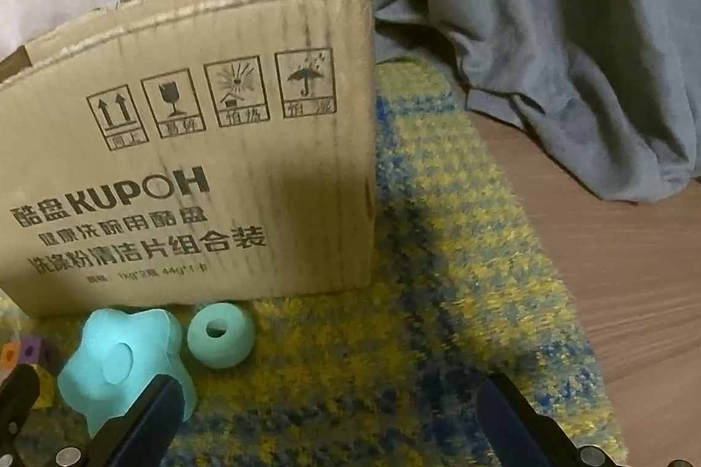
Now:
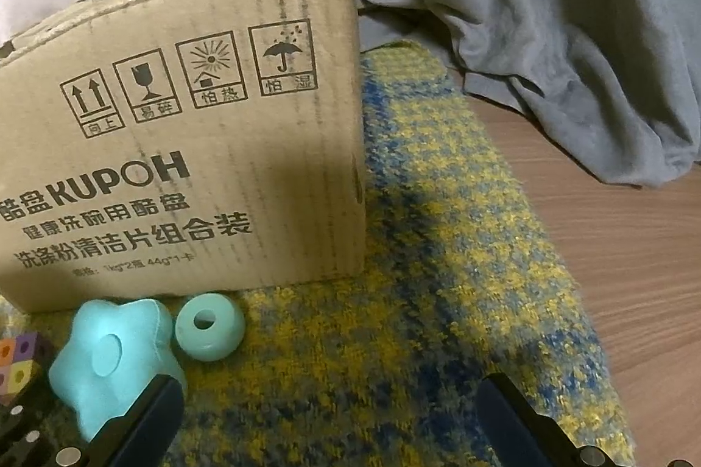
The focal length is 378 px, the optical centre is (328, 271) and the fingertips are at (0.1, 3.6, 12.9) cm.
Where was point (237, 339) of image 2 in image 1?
[248, 348]
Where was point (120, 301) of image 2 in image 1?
[131, 310]
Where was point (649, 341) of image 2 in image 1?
[641, 352]
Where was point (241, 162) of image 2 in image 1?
[259, 179]
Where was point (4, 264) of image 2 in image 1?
[17, 269]
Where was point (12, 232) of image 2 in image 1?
[28, 238]
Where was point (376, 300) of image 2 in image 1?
[381, 312]
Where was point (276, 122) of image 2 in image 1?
[295, 142]
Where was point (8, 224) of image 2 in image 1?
[24, 230]
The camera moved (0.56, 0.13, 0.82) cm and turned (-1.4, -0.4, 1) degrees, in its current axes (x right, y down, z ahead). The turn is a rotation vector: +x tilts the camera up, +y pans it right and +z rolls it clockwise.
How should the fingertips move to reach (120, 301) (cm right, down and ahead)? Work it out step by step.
Match in image 1: (131, 310)
Lens distortion: too large to triangulate
Depth ~ 19.0 cm
Right of the camera ~ -11.8 cm
Down from the camera ~ 1.7 cm
From the fingertips = (right, down, depth) - fingertips = (-11.8, 1.7, 19.0) - (0.1, 3.6, 12.9) = (-11.9, -1.9, 6.1) cm
Between the fingers? no
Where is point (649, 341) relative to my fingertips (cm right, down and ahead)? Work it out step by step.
Match in image 1: (641, 352)
Lens distortion: too large to triangulate
Depth ~ 15.7 cm
Right of the camera ~ 18.6 cm
Down from the camera ~ 4.1 cm
From the fingertips = (right, down, depth) - fingertips = (18.6, 4.1, 15.7) - (0.1, 3.6, 12.9) = (18.5, 0.5, 2.8) cm
Between the fingers? no
